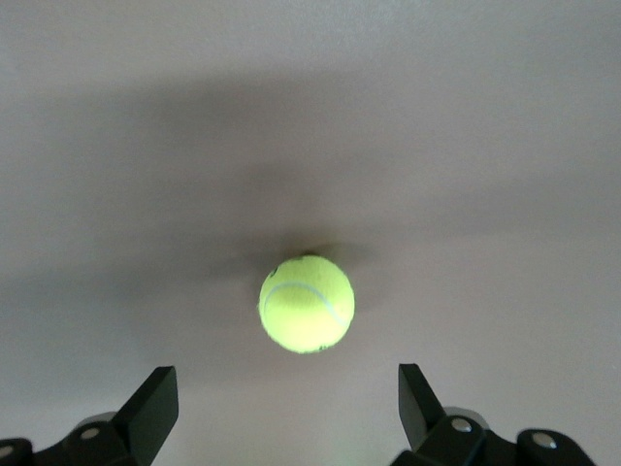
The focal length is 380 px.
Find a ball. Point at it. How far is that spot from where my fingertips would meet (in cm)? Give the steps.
Where the fingertips would meet: pixel (288, 371), depth ≈ 16.4 cm
Ball: pixel (307, 304), depth ≈ 25.2 cm
Ahead = object depth - fingertip depth = 25.2 - 16.4 = 8.8 cm
Right of the fingertips ≈ 0.7 cm
Down from the fingertips ≈ -1.3 cm
Distance = sqrt(ahead^2 + right^2 + down^2) = sqrt(8.8^2 + 0.7^2 + (-1.3)^2) = 8.9 cm
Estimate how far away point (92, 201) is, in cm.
27.0
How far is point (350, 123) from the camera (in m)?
0.248
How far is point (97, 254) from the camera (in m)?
0.290
